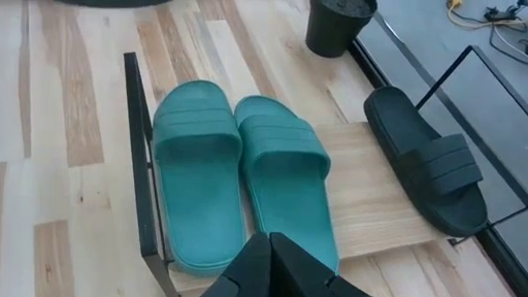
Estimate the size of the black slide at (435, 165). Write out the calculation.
Actual size ≈ 23.5 cm
Edge pixels: (393, 88), (472, 234)
Size in the image = √((472 − 393)² + (234 − 88)²) = 166 px
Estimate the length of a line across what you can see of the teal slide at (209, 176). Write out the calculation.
Actual size ≈ 8.6 cm
Edge pixels: (161, 184), (237, 173)
Size in the image = √((237 − 161)² + (184 − 173)²) = 77 px
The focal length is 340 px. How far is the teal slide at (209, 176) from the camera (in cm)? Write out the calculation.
Distance from the camera = focal length × actual size ÷ size in the image = 340 × 8.6 ÷ 77 = 38.0 cm
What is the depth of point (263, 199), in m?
0.382
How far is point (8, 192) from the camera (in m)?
0.410
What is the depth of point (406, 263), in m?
0.447
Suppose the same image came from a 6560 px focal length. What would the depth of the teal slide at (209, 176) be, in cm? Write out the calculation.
Distance from the camera = focal length × actual size ÷ size in the image = 6560 × 8.6 ÷ 77 = 732.7 cm
